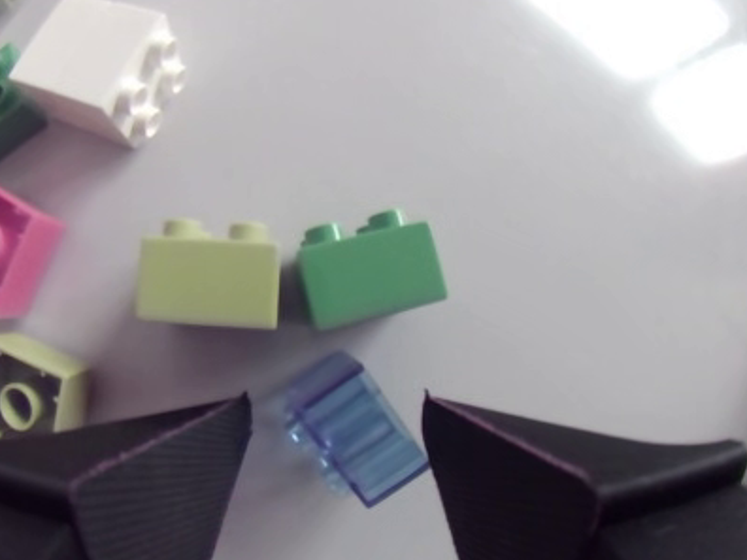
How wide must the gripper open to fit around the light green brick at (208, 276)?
0.8 inches
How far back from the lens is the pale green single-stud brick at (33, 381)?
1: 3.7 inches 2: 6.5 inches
1
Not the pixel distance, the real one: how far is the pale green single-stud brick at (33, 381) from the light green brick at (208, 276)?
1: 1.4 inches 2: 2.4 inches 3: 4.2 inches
2
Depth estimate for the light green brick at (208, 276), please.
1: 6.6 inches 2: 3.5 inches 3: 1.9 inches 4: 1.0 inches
2
